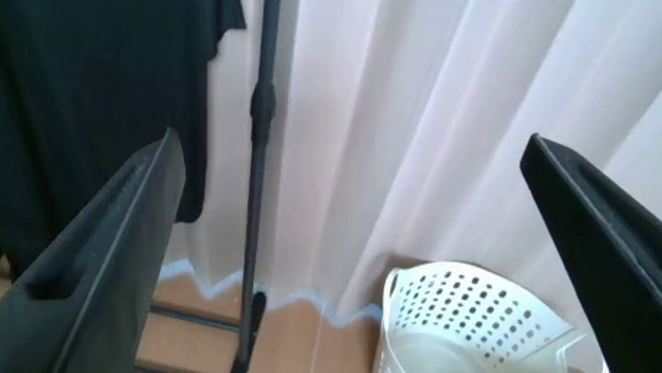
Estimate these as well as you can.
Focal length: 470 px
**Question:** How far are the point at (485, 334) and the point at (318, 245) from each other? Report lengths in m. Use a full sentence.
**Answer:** The actual distance between the point at (485, 334) and the point at (318, 245) is close to 0.50 m.

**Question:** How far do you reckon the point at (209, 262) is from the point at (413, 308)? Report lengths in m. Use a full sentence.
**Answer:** As the crow flies, the point at (209, 262) to the point at (413, 308) is 0.58 m.

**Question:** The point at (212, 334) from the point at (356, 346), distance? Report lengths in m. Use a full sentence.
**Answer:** The actual distance between the point at (212, 334) and the point at (356, 346) is close to 0.37 m.

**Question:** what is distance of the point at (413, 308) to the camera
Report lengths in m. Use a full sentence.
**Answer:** Looking through the camera, the point at (413, 308) is about 1.26 m away.

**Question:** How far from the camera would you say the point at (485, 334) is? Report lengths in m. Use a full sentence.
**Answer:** Relative to the camera, the point at (485, 334) sits at a depth of 1.24 m.

